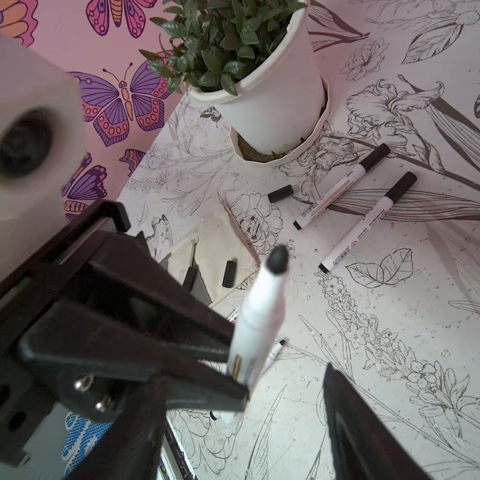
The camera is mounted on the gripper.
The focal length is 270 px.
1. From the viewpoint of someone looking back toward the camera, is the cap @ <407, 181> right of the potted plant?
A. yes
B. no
B
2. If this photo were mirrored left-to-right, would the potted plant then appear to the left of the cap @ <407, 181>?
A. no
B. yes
A
